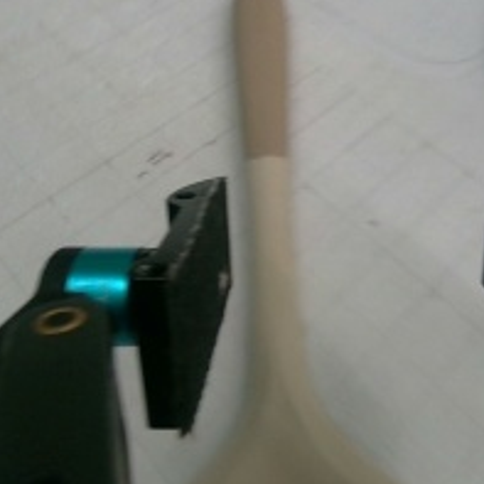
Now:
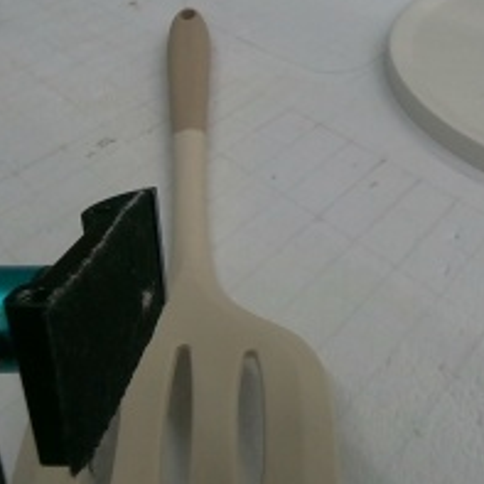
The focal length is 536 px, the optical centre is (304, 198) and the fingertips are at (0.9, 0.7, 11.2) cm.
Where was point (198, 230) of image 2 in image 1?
[283, 306]
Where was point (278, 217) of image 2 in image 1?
[382, 287]
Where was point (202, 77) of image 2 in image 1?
[280, 69]
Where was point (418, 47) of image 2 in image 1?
out of view
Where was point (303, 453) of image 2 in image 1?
out of view
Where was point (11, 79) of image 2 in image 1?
[38, 52]
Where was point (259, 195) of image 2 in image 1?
[356, 251]
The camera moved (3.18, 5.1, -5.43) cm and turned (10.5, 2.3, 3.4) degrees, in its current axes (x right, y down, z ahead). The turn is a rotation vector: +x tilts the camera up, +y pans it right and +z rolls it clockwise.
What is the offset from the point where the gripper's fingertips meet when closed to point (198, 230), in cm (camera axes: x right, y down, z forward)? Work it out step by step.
Same point in image 1: (283, 306)
Lens distortion: small
With the camera's turn undone = (283, 306) rotated by (-10.5, -2.3, -3.4) degrees = (269, 416)
Disparity in y = 416 - 230 = 186 px
Pixels from centre = 416 - 198 = 218 px
Depth = (focal length * move down - pixels from centre * move ahead) / disparity = (536 * 5.1 - 218 * (-5.43)) / 186 = (2733.6 - (-1183.74)) / 186 = 3917.34 / 186 = 21.1 cm
Right of the camera = (x - centre x) * depth / focal length = (198 - 304) * 21.1 / 536 = -4.2 cm
Down from the camera = (y - centre y) * depth / focal length = (230 - 198) * 21.1 / 536 = 1.3 cm
From the fingertips = (right, down, depth) - fingertips = (-4.2, 1.3, 21.1) - (0.9, 0.7, 11.2) = (-5.1, 0.6, 9.9) cm
If I closed now, would that point be between the fingertips? no
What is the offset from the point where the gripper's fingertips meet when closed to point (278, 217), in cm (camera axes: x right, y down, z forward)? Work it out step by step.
Same point in image 1: (382, 287)
Lens distortion: small
With the camera's turn undone = (382, 287) rotated by (-10.5, -2.3, -3.4) degrees = (372, 387)
Disparity in y = 387 - 217 = 170 px
Pixels from centre = 387 - 198 = 189 px
Depth = (focal length * move down - pixels from centre * move ahead) / disparity = (536 * 5.1 - 189 * (-5.43)) / 170 = (2733.6 - (-1026.27)) / 170 = 3759.87 / 170 = 22.1 cm
Right of the camera = (x - centre x) * depth / focal length = (278 - 304) * 22.1 / 536 = -1.1 cm
Down from the camera = (y - centre y) * depth / focal length = (217 - 198) * 22.1 / 536 = 0.8 cm
From the fingertips = (right, down, depth) - fingertips = (-1.1, 0.8, 22.1) - (0.9, 0.7, 11.2) = (-2.0, 0.1, 10.9) cm
If I closed now, would that point be between the fingertips? no
